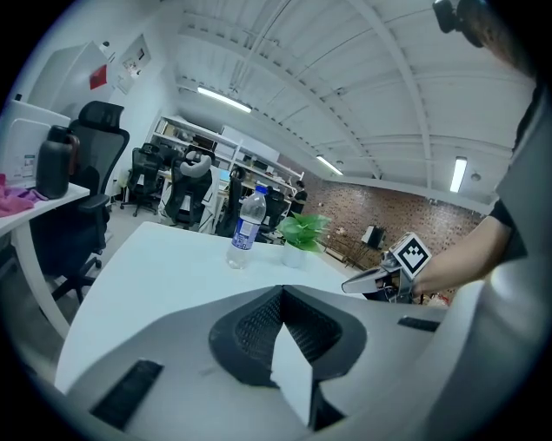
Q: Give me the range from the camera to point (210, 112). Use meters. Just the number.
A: 2.712
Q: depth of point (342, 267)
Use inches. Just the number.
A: 116.7
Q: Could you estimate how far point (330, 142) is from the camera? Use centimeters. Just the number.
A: 302.7
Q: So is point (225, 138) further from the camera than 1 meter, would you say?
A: yes
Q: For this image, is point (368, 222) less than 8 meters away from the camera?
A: yes
